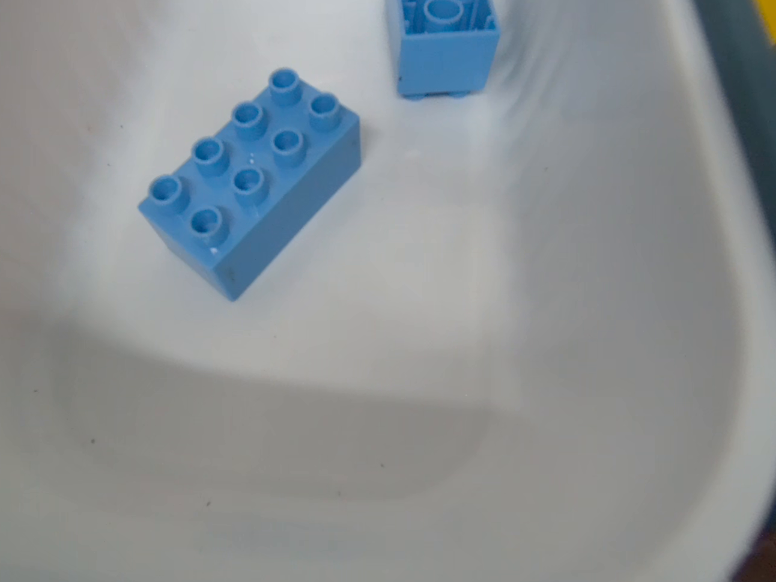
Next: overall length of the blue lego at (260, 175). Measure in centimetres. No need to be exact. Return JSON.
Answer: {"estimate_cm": 7}
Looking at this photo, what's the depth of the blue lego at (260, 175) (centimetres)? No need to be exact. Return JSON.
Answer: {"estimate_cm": 11}
